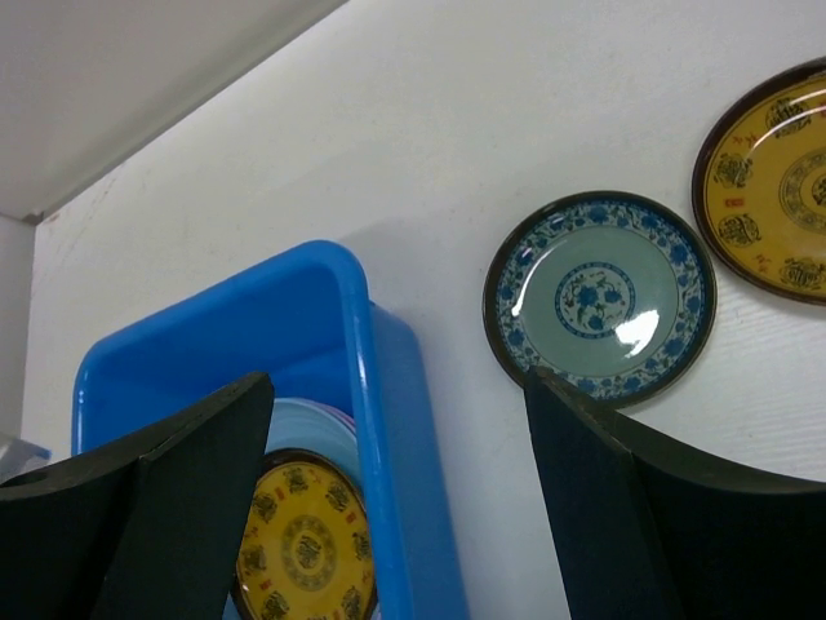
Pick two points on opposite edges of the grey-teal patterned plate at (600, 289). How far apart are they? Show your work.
Actual span ≈ 14.8 cm
Edge pixels: (490, 269), (712, 321)
Apparent span = sqrt((712 - 490)^2 + (321 - 269)^2) = 228 px
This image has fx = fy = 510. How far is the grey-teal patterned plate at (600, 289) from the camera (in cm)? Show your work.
Depth = focal length * actual span / apparent span = 510 * 14.8 / 228 = 33.1 cm
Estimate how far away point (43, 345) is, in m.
0.733
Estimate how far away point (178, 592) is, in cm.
9.1
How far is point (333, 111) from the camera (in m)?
0.519
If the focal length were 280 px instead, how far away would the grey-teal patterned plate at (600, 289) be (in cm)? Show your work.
Depth = focal length * actual span / apparent span = 280 * 14.8 / 228 = 18.2 cm
